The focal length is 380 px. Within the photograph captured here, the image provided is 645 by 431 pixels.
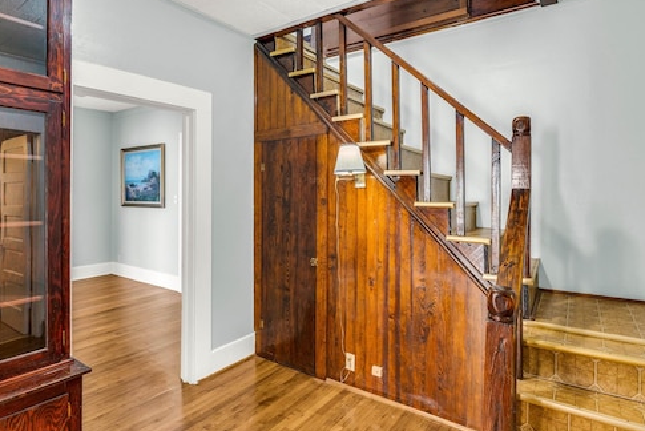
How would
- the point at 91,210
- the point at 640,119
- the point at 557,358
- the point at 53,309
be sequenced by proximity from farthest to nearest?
1. the point at 91,210
2. the point at 640,119
3. the point at 557,358
4. the point at 53,309

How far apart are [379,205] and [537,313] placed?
1.29 meters

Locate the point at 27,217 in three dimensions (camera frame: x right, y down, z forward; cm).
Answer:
(-129, 0, 169)

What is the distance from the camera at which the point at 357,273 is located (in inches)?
114

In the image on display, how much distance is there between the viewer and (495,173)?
216cm

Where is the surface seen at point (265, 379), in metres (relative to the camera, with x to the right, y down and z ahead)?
(-0.45, 1.30, 3.12)

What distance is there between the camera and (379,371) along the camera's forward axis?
9.23 feet

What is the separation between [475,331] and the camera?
7.77 ft

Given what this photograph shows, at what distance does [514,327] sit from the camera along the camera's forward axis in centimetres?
153

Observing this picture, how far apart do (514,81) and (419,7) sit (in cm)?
110

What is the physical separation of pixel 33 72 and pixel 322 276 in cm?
220

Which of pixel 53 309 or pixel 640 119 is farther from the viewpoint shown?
pixel 640 119

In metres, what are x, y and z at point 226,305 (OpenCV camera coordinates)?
(-0.81, 0.75, 3.28)

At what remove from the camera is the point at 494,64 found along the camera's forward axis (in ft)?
10.2

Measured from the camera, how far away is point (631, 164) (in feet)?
8.79

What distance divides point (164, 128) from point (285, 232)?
361cm

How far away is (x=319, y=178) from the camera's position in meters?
3.03

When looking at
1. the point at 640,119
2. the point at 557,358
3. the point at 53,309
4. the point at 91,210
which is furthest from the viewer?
the point at 91,210

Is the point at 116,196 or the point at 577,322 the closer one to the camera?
the point at 577,322

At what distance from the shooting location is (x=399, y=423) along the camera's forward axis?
8.37 feet

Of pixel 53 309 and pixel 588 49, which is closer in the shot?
pixel 53 309

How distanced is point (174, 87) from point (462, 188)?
214cm

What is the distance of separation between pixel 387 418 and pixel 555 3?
3.30m
